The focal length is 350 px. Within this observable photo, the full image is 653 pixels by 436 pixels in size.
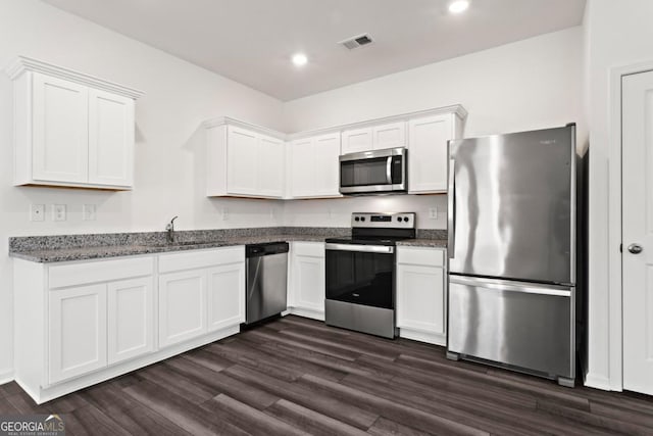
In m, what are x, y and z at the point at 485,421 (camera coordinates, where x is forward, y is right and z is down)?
(2.02, 0.92, 1.17)

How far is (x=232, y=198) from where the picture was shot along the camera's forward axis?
4.23 metres

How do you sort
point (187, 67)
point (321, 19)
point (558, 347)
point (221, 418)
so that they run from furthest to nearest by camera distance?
1. point (187, 67)
2. point (321, 19)
3. point (558, 347)
4. point (221, 418)

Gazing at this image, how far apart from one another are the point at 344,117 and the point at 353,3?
6.07 ft

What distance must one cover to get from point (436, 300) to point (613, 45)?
2.31m

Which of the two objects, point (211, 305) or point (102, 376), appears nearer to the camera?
point (102, 376)

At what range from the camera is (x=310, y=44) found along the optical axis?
11.1ft

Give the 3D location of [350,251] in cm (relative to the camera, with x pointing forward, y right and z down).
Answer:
(362, 25, 35)

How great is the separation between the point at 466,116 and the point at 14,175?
392 cm

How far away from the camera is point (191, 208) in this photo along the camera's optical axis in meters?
3.78

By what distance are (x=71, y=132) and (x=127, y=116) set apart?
0.43 m

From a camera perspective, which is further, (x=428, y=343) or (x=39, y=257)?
(x=428, y=343)

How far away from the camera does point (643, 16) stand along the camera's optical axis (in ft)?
7.65

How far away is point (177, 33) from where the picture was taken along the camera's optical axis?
317 cm

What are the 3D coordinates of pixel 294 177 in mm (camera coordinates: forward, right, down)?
(4492, -413, -525)

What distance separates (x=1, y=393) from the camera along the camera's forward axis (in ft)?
7.59

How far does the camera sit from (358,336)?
3475mm

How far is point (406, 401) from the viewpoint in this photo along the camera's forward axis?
2.24 metres

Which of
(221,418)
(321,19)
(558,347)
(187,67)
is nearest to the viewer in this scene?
(221,418)

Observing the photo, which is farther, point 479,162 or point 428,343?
point 428,343

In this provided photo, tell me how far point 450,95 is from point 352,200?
63.8 inches

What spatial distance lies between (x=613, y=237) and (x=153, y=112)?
3960 millimetres

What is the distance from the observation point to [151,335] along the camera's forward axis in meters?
2.73
